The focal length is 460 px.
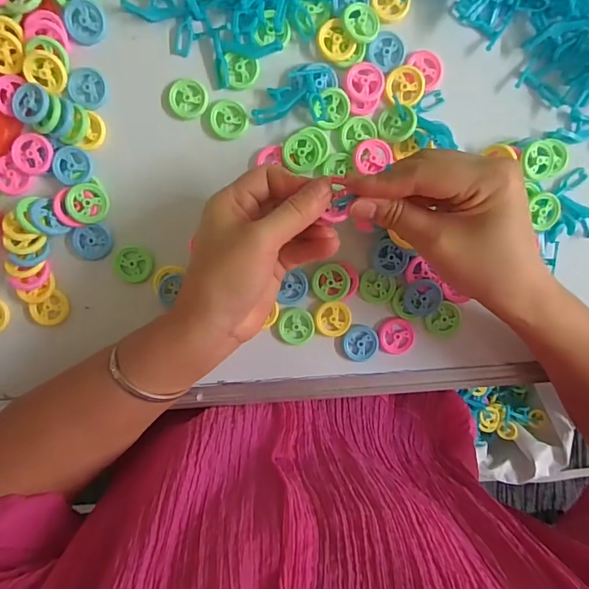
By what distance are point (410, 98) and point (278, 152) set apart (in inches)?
4.30

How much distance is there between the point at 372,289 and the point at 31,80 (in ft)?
0.978

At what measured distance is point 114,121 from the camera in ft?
1.132

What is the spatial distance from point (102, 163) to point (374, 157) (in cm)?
20.5

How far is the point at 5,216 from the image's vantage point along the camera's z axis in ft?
1.120

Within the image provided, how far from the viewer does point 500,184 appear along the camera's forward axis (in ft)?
0.813

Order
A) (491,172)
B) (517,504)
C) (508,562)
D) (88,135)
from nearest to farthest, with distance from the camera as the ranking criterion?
(491,172) < (508,562) < (88,135) < (517,504)

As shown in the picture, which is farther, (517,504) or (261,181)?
(517,504)

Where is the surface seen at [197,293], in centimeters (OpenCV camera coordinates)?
(-5.8, -0.1, 27.2)

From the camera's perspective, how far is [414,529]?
0.940 ft

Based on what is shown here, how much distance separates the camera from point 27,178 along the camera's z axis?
1.138 ft

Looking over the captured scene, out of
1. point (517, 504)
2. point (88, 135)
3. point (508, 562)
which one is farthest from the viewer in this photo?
point (517, 504)

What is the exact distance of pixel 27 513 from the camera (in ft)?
0.984

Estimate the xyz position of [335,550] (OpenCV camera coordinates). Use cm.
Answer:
(2.5, 15.5, 27.6)

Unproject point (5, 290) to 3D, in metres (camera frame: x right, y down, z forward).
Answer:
(-0.224, -0.003, 0.355)

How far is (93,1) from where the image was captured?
332 mm

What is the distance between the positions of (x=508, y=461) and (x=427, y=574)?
0.526m

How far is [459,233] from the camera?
0.264 meters

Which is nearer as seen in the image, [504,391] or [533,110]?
[533,110]

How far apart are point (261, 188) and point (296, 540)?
0.220m

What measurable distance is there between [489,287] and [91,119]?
0.302m

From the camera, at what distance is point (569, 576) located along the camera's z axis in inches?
10.77
